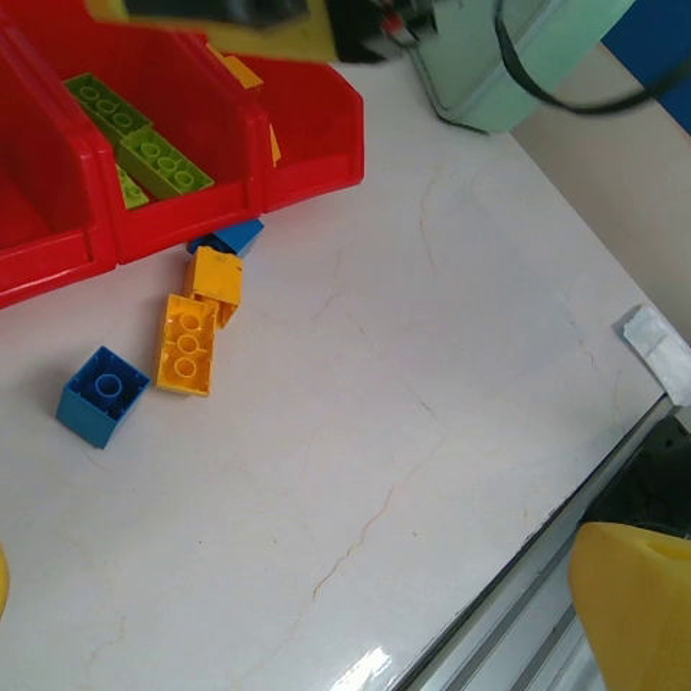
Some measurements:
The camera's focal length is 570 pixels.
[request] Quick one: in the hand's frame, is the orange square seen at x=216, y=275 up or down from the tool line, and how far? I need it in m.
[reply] 0.044 m down
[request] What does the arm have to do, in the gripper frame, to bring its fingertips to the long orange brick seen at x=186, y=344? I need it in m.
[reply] 0.058 m to the left, 0.075 m down, 0.237 m forward
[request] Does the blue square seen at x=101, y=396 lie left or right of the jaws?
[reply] left
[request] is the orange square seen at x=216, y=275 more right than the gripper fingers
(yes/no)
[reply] no
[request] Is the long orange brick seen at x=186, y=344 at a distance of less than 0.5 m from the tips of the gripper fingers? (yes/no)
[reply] yes
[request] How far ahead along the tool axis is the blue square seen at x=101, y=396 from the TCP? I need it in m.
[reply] 0.172 m
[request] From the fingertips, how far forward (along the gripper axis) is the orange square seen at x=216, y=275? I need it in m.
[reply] 0.274 m
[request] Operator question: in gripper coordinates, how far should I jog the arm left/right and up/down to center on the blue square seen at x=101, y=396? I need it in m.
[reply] 0.090 m to the left, 0.073 m down
